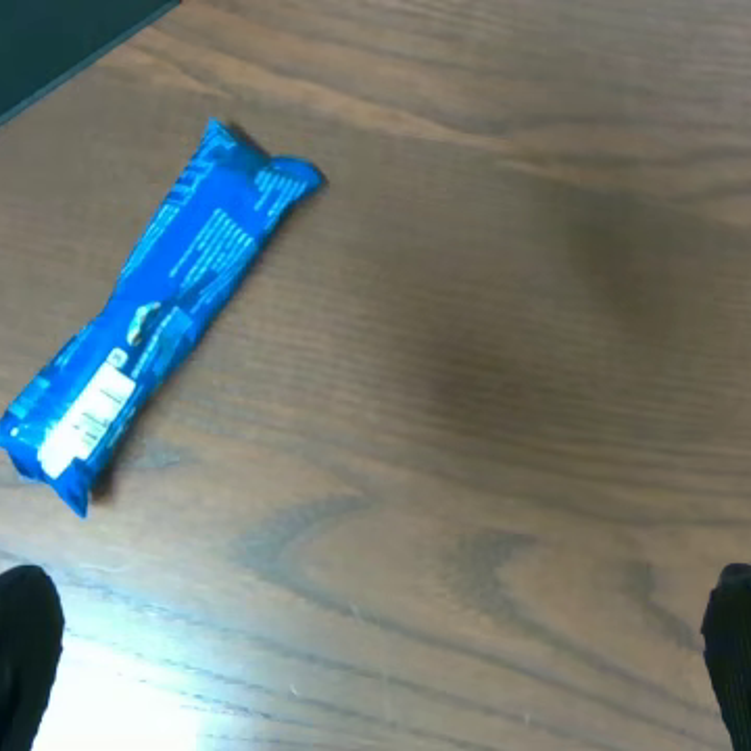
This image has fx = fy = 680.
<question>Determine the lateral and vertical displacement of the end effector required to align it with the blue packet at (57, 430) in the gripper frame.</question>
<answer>0.126 m left and 0.060 m down</answer>
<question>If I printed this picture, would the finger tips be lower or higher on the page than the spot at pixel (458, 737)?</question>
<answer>higher</answer>
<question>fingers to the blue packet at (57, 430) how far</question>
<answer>0.212 m</answer>
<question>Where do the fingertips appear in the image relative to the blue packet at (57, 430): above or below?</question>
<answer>below</answer>
